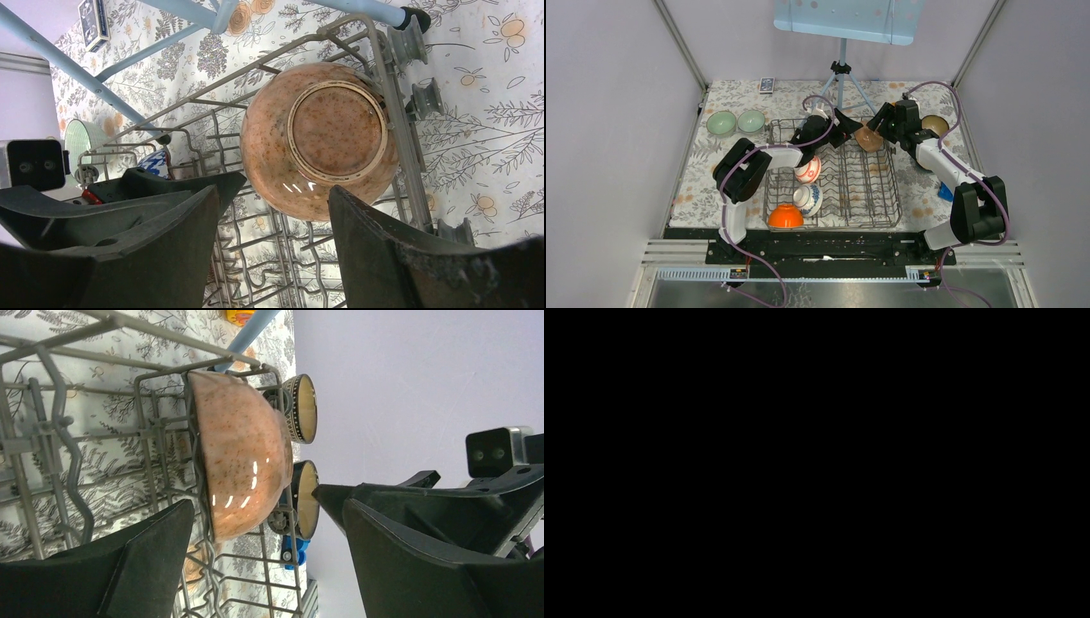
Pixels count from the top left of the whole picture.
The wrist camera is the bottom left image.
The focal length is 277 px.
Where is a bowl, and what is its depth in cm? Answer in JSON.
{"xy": [241, 454], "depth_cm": 16.0}
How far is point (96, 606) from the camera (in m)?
0.07
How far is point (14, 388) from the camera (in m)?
0.15
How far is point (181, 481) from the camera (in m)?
0.26
